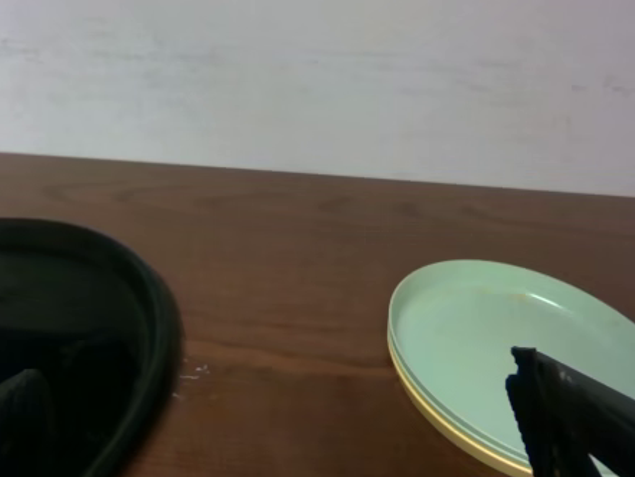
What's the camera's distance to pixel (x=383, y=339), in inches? Approximately 14.4 inches
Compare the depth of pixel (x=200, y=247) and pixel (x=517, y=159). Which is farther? Pixel (x=517, y=159)
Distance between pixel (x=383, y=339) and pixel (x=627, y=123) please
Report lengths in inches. Approximately 17.1 inches
